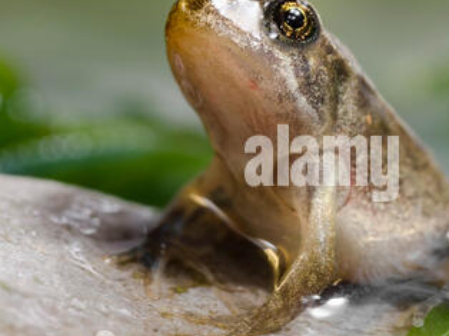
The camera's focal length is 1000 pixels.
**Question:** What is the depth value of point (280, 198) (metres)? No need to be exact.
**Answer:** 0.04m

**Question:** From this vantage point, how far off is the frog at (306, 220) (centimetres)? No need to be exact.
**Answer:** 4cm

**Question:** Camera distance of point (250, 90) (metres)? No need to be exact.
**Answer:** 0.04m

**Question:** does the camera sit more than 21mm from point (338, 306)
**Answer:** yes

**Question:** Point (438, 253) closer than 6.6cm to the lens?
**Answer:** yes

